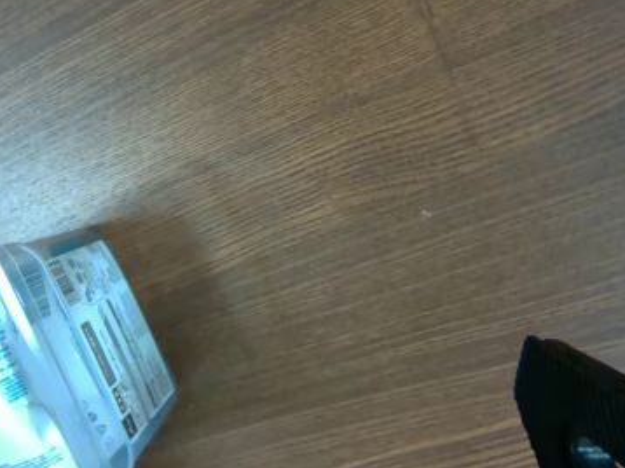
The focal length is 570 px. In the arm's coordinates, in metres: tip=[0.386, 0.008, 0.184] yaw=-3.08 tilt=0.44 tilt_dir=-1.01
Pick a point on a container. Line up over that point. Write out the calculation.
Container: pixel (77, 388)
Going straight down, the gripper lands at: (348, 208)
Offset right in the picture ≈ -0.106 m
Offset up in the picture ≈ -0.070 m
Picture right, in the arm's axes = (cos(yaw), sin(yaw)) = (cos(-3.08), sin(-3.08)) = (-0.998, -0.062)
Picture up, in the arm's axes = (-sin(yaw), cos(yaw)) = (0.062, -0.998)
Move = offset right × picture right + offset up × picture up = -0.106 × (-0.998, -0.062) + (-0.070) × (0.062, -0.998) = (0.101, 0.076) m
Goal = tip + move = (0.386, 0.008) + (0.101, 0.076) = (0.487, 0.084) m
Length of the move = √(0.101² + 0.076²) = 0.126 m
Already lined up (within 0.02 m)? 0.126 ≥ 0.02, so no
